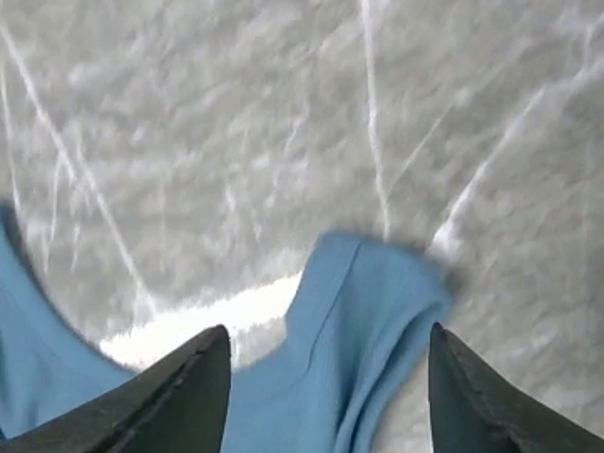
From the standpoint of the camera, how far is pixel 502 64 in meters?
0.29

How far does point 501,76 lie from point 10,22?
0.26 meters

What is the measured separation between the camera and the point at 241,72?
0.33m

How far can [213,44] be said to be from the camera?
1.097 ft

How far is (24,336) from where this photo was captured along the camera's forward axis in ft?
1.18

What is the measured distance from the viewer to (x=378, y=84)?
0.31m

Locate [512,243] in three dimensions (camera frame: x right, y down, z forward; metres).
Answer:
(0.094, 0.007, 0.288)

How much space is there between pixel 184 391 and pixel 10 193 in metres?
0.30

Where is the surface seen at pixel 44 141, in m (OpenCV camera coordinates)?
(-0.136, -0.045, 0.361)

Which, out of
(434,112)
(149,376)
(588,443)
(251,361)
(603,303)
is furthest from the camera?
(251,361)

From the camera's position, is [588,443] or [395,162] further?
[395,162]

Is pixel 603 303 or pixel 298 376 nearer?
pixel 603 303

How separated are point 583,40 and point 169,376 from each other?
24.8 cm

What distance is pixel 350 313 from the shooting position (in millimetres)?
298

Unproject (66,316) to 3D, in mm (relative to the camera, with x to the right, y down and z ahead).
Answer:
(-124, 48, 353)

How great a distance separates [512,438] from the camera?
0.266 ft

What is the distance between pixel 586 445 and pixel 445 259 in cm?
21.9

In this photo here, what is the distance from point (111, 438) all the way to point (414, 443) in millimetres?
237

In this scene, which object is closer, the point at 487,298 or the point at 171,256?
the point at 487,298

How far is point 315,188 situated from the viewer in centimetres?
31.6

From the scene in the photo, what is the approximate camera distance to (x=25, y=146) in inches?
14.34

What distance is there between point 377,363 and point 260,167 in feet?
0.36

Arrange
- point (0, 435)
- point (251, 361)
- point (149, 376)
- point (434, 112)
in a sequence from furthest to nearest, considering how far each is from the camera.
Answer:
point (0, 435)
point (251, 361)
point (434, 112)
point (149, 376)
